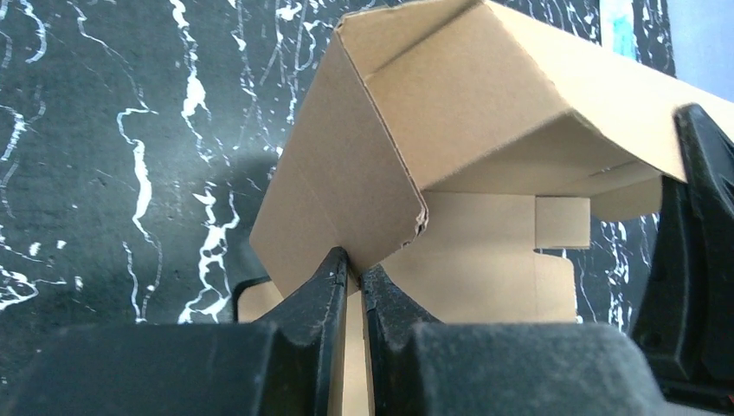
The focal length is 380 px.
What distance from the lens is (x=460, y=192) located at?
0.338m

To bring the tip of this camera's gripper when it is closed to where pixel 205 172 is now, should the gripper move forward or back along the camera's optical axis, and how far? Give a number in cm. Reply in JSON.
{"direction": "forward", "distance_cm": 10.0}

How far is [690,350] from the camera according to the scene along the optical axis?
152 millimetres

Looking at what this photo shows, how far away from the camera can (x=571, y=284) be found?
0.412 metres

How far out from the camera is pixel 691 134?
171 millimetres

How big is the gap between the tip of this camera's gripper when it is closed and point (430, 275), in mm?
184

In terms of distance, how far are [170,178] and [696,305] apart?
28.4 cm

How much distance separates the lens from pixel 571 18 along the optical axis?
1.526 feet

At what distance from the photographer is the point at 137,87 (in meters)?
0.234

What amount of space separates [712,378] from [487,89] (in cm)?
14.5

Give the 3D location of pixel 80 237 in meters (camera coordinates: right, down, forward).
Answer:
(-0.162, 0.015, 0.214)

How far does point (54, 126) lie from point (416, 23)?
212mm

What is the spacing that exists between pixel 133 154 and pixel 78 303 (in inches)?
3.63

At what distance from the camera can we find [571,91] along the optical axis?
12.3cm

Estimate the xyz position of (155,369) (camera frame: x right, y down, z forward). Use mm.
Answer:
(-17, 13, 31)

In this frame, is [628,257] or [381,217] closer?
[381,217]

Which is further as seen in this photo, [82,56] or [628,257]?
[628,257]

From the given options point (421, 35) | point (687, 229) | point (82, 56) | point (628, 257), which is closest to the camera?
point (421, 35)

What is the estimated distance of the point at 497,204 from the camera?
35.1cm

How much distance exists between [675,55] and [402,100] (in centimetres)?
70.9

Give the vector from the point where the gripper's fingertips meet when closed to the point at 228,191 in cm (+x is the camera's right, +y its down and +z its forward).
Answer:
(-8.7, -3.1, 10.6)

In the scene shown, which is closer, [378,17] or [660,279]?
[378,17]

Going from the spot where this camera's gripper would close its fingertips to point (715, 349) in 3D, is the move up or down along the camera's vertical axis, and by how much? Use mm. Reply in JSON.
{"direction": "down", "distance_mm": 36}

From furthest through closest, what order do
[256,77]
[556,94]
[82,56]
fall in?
[256,77] > [82,56] > [556,94]

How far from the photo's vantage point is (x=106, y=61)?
0.743ft

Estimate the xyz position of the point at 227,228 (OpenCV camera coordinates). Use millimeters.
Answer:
(-90, 11, 253)

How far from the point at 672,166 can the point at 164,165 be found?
0.274 metres
